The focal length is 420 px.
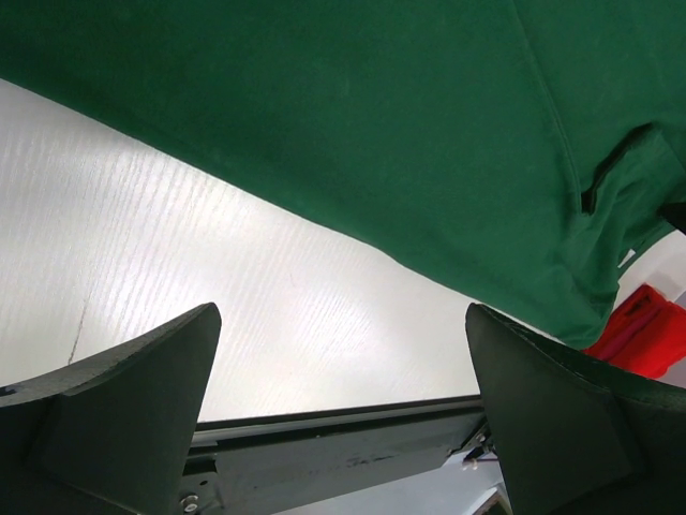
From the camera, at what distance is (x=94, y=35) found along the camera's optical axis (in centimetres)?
14.4

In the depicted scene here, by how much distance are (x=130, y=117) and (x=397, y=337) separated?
0.263 meters

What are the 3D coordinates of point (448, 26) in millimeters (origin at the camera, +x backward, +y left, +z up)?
(-198, -49, 113)

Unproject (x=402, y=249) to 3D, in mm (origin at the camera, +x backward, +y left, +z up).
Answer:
(-285, -38, 10)

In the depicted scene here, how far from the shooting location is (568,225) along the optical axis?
36.6 cm

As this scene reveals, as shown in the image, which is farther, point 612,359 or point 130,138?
point 612,359

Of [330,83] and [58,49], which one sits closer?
[58,49]

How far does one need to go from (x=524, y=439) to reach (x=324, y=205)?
0.160 meters

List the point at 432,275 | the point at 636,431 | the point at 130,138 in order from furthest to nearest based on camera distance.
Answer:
the point at 432,275, the point at 130,138, the point at 636,431

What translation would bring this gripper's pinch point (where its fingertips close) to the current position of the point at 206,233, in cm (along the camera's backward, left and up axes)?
(-6.3, 6.9, 3.3)

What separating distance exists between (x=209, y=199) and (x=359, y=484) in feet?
1.463

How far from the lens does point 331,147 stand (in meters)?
0.209

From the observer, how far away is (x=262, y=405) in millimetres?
326

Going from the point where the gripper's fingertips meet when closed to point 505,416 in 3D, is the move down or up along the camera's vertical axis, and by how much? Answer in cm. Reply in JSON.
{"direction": "down", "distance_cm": 2.4}

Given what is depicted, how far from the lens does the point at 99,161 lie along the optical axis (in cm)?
17.0

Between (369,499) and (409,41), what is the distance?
0.574m

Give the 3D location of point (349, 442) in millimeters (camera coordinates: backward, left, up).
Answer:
(-436, -4, -185)

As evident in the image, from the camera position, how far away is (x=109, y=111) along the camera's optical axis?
0.160 m

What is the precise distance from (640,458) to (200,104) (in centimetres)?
17.8

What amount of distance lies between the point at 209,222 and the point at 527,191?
226 mm

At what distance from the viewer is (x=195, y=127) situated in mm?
177

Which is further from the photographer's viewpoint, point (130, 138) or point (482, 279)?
point (482, 279)

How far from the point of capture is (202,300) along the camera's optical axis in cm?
23.8

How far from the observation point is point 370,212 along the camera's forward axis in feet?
0.823

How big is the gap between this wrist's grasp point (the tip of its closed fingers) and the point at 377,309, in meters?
0.175

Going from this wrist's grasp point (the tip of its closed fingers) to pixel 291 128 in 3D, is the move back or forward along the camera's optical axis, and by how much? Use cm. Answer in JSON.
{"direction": "forward", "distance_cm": 4.4}

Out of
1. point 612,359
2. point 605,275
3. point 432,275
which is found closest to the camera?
point 432,275
